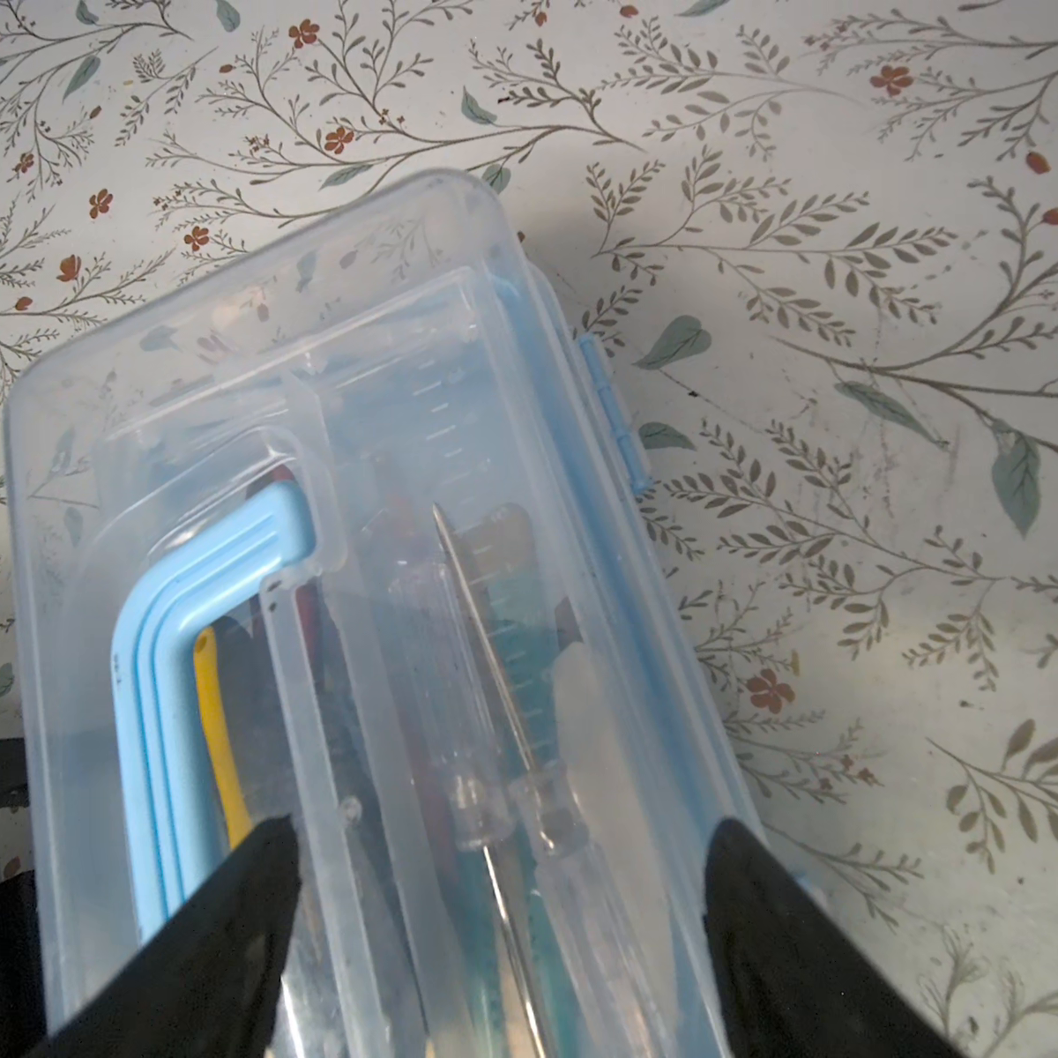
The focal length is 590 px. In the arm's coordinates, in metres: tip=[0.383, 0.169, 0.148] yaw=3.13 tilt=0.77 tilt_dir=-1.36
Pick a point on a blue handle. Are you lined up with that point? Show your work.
Blue handle: pixel (162, 642)
Spot straight below the gripper: (571, 762)
Offset right in the image ≈ -0.077 m
Offset up in the image ≈ 0.034 m
Image right, in the arm's axes = (cos(yaw), sin(yaw)) = (cos(3.13), sin(3.13)) = (-1.000, 0.012)
Image up, in the arm's axes = (-sin(yaw), cos(yaw)) = (-0.012, -1.000)
Move = offset right × image right + offset up × image up = -0.077 × (-1.000, 0.012) + 0.034 × (-0.012, -1.000) = (0.077, -0.035) m
Target = tip + move = (0.383, 0.169) + (0.077, -0.035) = (0.460, 0.134) m
Distance to move = √(0.077² + (-0.035)²) = 0.085 m
Lined up (within 0.02 m)? 0.085 ≥ 0.02, so no
